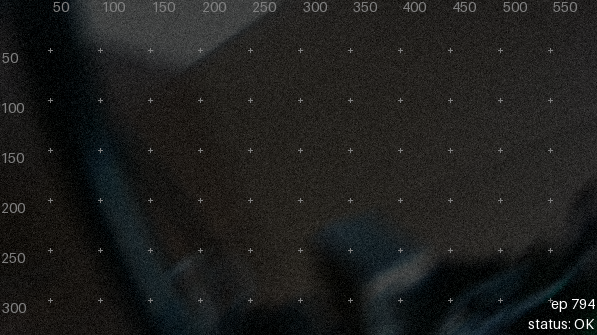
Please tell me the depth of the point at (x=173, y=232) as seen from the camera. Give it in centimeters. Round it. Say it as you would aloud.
Sixty-two centimetres
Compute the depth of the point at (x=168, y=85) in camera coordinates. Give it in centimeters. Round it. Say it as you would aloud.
Eighty centimetres
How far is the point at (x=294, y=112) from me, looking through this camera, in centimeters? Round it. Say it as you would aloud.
Eighty-three centimetres
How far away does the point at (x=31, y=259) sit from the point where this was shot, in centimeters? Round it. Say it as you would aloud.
Forty-one centimetres
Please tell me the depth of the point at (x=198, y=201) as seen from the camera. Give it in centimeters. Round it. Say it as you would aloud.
Seventy-two centimetres
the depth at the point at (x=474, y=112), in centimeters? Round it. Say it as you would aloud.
Seventy-four centimetres
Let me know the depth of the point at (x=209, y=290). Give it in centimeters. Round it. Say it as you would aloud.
Sixty-three centimetres
